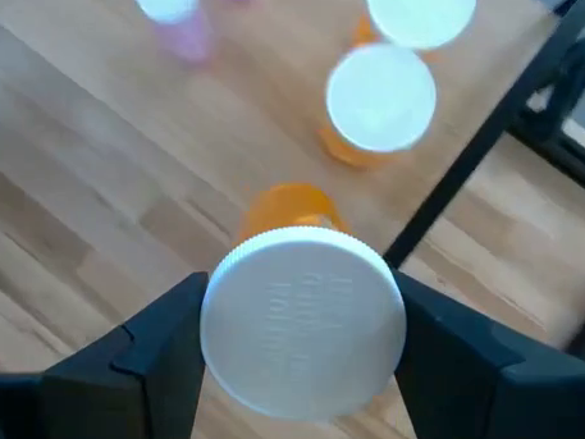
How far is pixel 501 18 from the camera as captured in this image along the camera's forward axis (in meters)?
0.244

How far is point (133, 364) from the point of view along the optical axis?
5.9cm

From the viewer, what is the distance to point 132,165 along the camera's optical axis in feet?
1.245

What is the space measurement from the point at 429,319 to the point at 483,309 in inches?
13.73

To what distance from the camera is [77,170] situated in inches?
14.83

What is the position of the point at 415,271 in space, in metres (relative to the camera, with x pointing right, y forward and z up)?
(0.111, 0.388, -0.048)

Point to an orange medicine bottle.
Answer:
(291, 216)

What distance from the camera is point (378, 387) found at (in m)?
0.093

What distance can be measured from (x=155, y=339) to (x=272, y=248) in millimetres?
29

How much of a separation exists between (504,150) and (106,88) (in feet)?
1.126

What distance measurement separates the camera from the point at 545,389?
0.054 metres

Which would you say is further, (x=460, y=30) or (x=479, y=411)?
(x=460, y=30)

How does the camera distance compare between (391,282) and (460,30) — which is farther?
(460,30)

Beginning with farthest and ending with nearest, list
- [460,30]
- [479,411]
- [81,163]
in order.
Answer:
[81,163], [460,30], [479,411]

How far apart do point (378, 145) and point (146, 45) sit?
154mm

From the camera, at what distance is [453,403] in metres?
0.073

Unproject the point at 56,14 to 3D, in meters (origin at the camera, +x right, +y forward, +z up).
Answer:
(-0.141, 0.234, 0.123)

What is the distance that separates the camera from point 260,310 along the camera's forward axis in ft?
0.286
